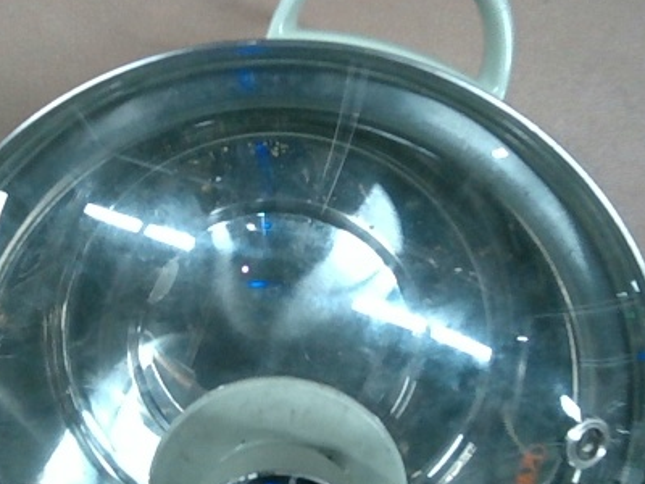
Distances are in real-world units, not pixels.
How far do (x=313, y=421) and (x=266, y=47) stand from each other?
0.321 ft

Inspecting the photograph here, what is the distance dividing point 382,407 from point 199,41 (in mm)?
184

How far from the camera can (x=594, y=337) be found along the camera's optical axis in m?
0.195

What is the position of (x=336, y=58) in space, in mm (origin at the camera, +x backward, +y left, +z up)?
(-172, -3, 48)

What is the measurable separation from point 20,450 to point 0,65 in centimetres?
18.5

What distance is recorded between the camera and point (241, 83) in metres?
0.175

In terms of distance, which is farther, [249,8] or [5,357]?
[249,8]

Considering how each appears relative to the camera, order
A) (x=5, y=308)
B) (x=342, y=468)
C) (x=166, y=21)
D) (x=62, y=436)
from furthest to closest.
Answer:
(x=166, y=21), (x=62, y=436), (x=5, y=308), (x=342, y=468)

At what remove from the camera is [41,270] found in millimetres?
193

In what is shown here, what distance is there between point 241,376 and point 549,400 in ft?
0.343

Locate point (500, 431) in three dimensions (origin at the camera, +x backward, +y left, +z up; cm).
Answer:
(-21.7, -6.1, -6.5)

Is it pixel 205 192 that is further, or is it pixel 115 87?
pixel 205 192

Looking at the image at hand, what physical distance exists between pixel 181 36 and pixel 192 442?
20.6 cm

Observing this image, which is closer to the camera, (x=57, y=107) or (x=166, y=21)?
(x=57, y=107)

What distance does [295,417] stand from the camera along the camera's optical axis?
15.0cm

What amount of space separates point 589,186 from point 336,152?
0.071m

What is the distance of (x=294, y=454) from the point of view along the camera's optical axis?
14.1 centimetres

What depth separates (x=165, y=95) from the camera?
0.566 feet

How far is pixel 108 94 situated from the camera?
16.7 cm

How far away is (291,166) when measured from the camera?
202mm

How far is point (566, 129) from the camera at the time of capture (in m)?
0.311

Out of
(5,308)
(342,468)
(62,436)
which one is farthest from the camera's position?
(62,436)

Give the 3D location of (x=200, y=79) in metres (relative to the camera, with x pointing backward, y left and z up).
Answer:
(-0.172, 0.033, 0.044)
